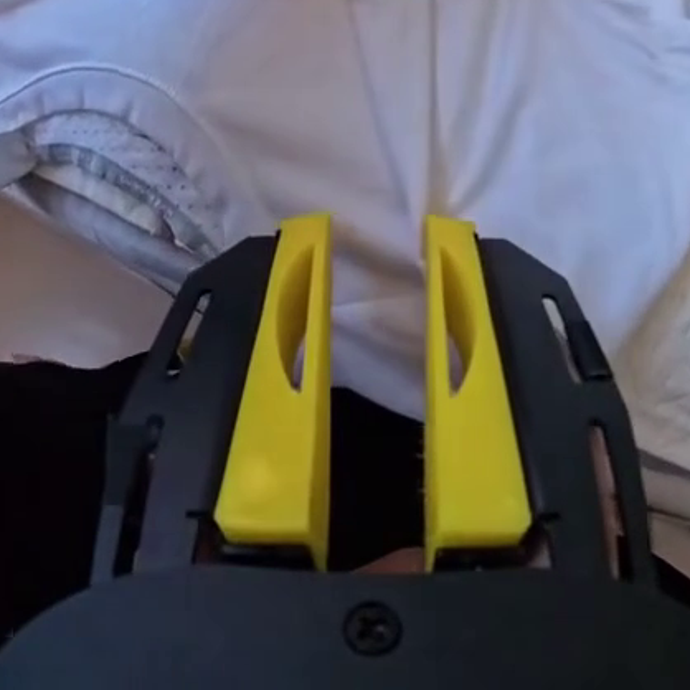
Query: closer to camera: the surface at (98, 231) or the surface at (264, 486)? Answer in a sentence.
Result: For the surface at (98, 231) versus the surface at (264, 486), closer to the camera is the surface at (264, 486).
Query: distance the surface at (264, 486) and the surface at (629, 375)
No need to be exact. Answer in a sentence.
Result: Going straight from the surface at (264, 486) to the surface at (629, 375) covers 17 centimeters.
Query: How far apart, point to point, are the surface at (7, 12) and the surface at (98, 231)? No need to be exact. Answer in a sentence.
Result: The 3D distance between the surface at (7, 12) and the surface at (98, 231) comes to 15 centimeters.
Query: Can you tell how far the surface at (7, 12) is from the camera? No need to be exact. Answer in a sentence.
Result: In camera coordinates, the surface at (7, 12) has a depth of 19 centimeters.
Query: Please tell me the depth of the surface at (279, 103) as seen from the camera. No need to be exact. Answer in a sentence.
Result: Measured from the camera, the surface at (279, 103) is 18 centimeters away.
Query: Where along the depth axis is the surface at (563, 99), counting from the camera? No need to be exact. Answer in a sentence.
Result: From the lens, the surface at (563, 99) is about 17 centimeters away.
